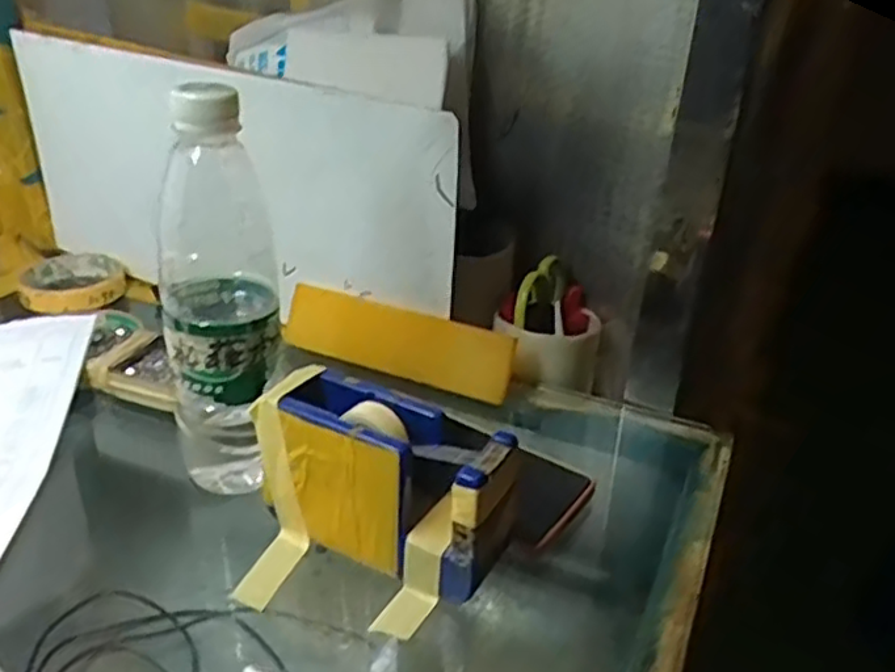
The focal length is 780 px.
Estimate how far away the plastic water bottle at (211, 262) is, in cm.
42.8
